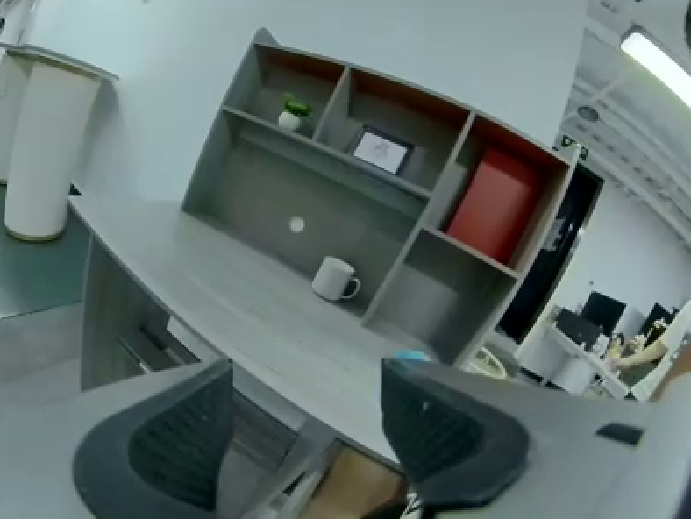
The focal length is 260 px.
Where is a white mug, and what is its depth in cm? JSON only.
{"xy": [334, 279], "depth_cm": 65.5}
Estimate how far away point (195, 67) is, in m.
0.935
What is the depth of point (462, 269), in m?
0.645
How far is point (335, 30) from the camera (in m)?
0.732
